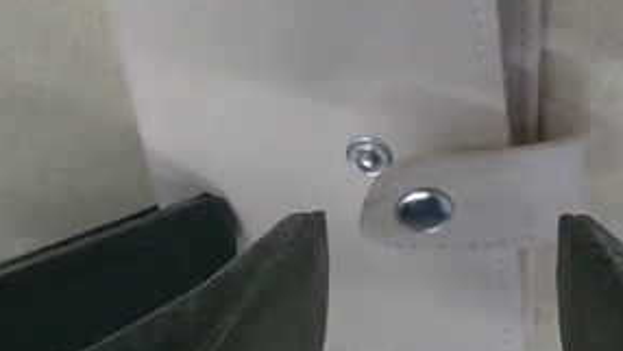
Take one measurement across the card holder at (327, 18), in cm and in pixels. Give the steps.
Real size ≈ 8.5 cm
Edge pixels: (140, 131), (578, 131)
Apparent size = 578 - 140 = 438 px
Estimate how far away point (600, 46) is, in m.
0.177
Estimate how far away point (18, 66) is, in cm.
19.9
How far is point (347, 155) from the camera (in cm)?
17.7
